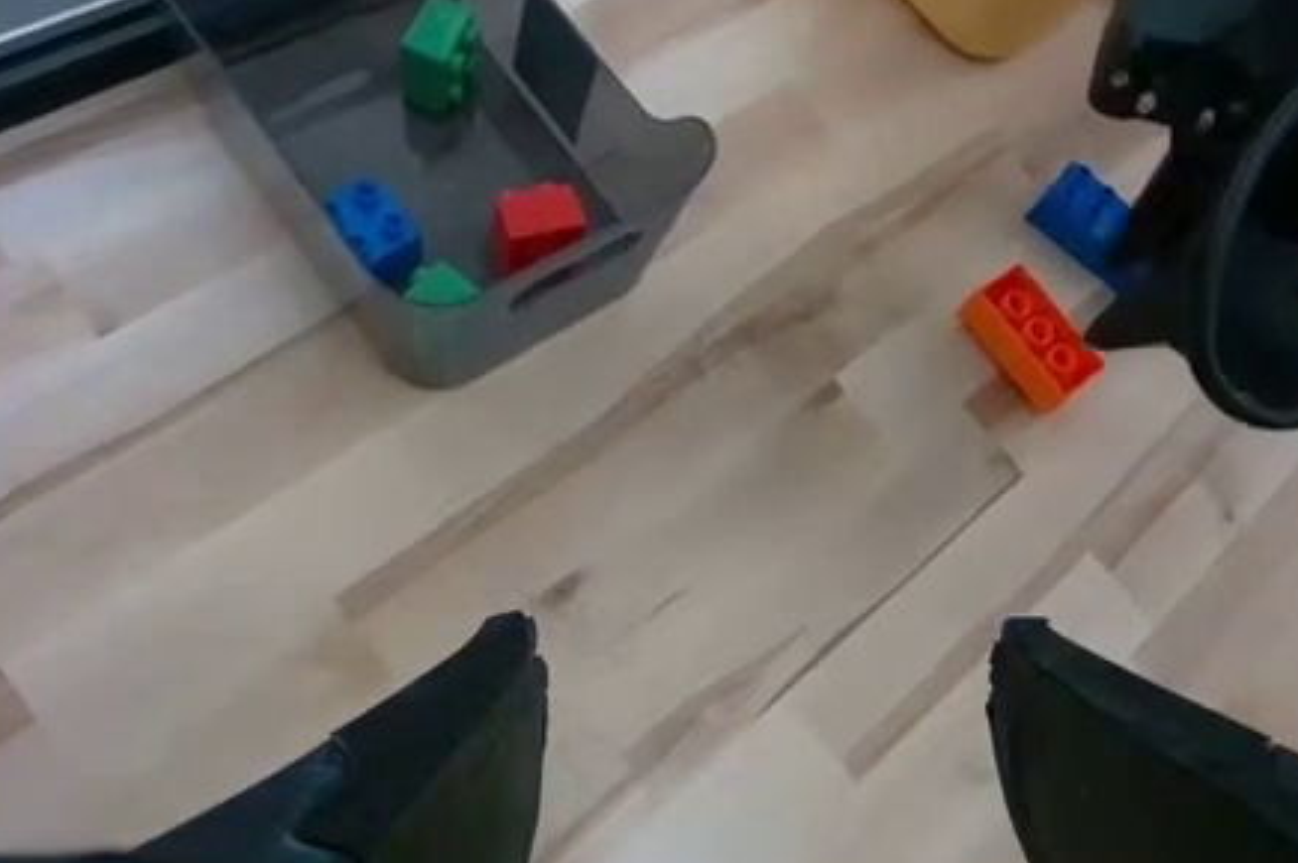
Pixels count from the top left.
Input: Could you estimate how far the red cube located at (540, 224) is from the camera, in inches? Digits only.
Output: 14.9
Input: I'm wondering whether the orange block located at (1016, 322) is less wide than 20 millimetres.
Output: no
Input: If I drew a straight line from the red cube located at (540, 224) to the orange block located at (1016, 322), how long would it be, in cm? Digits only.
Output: 21.9
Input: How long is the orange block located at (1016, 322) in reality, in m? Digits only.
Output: 0.061
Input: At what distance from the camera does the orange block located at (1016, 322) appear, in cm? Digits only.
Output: 44.1
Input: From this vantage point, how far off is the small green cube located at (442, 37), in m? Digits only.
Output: 0.392
